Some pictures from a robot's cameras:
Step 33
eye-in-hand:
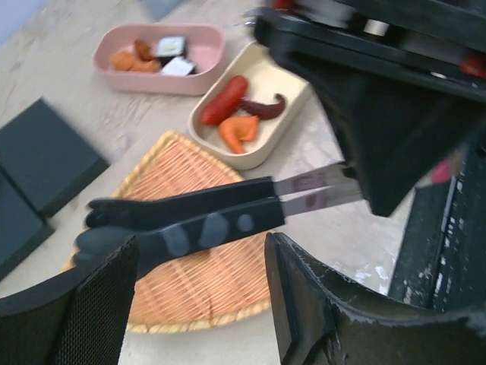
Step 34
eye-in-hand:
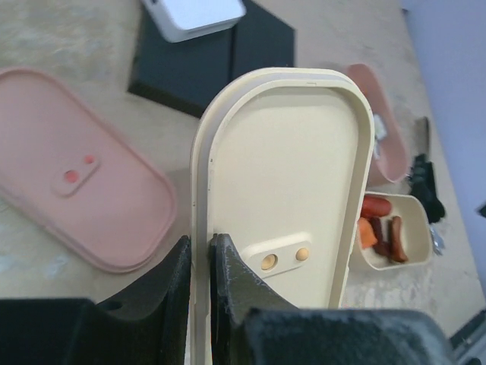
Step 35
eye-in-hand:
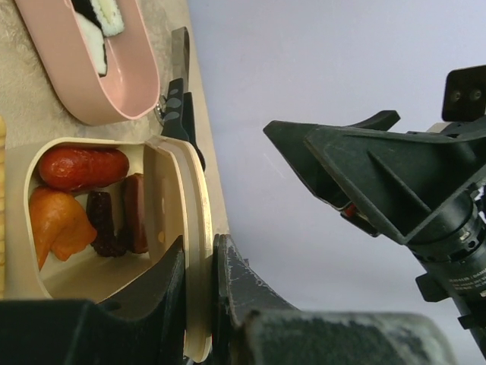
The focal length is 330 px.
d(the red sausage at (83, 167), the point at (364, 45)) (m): 0.52
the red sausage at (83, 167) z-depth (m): 0.20
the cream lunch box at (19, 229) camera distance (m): 0.15
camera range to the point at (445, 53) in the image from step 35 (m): 0.54
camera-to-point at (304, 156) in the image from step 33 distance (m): 0.40
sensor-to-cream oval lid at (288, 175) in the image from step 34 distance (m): 0.15
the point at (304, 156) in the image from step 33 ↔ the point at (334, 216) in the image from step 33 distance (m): 0.08
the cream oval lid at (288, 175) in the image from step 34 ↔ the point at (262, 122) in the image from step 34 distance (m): 0.03
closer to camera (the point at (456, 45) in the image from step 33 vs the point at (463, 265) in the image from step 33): point at (456, 45) in the image from step 33
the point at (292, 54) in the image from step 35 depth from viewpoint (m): 0.59
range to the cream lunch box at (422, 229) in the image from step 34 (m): 0.52
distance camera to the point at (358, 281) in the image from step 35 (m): 0.66
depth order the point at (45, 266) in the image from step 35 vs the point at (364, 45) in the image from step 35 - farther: point at (364, 45) in the image from step 35
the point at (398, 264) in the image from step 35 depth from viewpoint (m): 0.63
